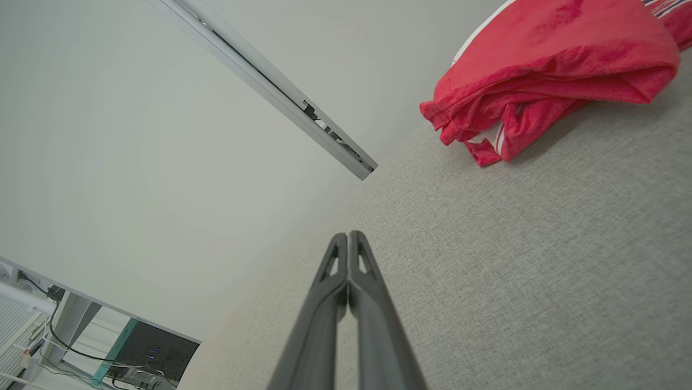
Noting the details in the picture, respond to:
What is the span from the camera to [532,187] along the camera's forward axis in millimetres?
181

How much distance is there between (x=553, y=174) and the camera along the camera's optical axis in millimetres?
175

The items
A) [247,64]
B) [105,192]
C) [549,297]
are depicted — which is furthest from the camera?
[105,192]

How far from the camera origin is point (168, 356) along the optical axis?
3.948 ft

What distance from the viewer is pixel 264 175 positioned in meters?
0.56

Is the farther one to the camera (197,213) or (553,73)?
(197,213)

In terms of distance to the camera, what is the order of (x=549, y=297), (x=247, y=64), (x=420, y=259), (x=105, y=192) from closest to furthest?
(x=549, y=297) < (x=420, y=259) < (x=247, y=64) < (x=105, y=192)

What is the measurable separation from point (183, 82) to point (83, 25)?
160mm

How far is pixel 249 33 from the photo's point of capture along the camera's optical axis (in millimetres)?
416

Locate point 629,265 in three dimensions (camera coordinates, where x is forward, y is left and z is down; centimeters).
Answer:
(11.9, -13.5, 3.3)

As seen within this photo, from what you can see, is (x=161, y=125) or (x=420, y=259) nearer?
(x=420, y=259)

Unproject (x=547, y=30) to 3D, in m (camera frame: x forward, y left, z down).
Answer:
(0.183, -0.146, -0.118)

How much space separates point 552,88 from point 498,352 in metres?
0.16

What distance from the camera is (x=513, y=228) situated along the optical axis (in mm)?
174

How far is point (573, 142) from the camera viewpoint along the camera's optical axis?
0.18m

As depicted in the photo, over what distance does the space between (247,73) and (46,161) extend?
461 millimetres

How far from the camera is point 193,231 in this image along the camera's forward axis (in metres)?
0.63

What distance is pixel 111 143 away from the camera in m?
0.49

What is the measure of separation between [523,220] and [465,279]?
0.05 m

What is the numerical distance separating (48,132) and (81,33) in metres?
0.21

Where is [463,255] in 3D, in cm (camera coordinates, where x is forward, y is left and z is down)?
(18.9, -8.5, 4.4)

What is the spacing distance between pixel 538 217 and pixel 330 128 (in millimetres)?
408

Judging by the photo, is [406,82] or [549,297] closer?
[549,297]
